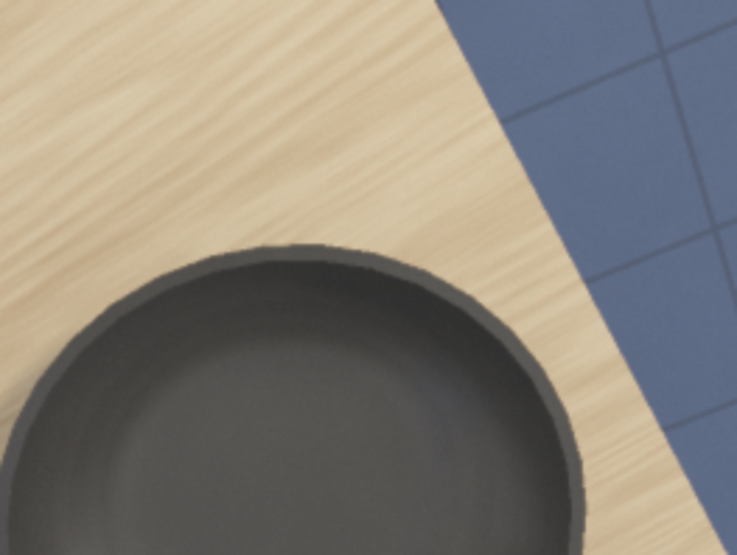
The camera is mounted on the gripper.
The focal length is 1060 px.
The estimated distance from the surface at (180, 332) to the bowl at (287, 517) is 50 mm.
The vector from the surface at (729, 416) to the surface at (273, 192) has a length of 115 mm.
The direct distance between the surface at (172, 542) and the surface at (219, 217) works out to 73 mm.
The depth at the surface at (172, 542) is 229 mm.
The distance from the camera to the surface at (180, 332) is 213 mm.
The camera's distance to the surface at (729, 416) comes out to 252 mm.
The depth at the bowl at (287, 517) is 232 mm.
